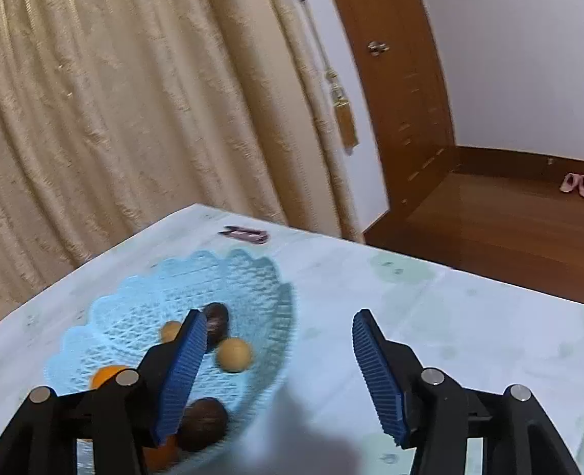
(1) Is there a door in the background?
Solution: Yes, a brown one.
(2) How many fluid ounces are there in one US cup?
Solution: There are 8 US fluid ounces in one US cup.
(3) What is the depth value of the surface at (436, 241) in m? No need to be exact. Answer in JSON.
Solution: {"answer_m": 1.51}
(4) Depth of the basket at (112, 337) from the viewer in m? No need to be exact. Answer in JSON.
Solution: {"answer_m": 0.24}
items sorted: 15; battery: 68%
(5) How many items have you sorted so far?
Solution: I have sorted 15 items so far.
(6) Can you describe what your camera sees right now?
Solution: A light blue bowl with a scalloped rim sits on a white surface, holding several rounded items in orange, brown and tan. Dark gripper fingers reach into view from the bottom edge. Behind the table there are beige curtains, a brown door standing open and a reddish-brown floor.
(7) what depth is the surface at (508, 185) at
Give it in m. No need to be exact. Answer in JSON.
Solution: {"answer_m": 1.72}
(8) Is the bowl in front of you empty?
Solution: No, there are several rounded items inside it.
